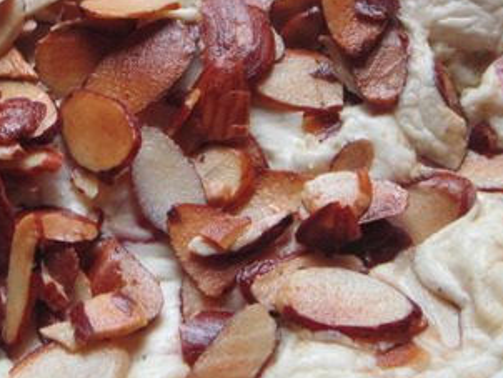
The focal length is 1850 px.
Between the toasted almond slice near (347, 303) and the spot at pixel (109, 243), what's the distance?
3.9 cm.

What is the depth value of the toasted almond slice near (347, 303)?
28.3 cm.

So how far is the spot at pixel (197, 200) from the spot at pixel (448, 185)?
4.0 cm.

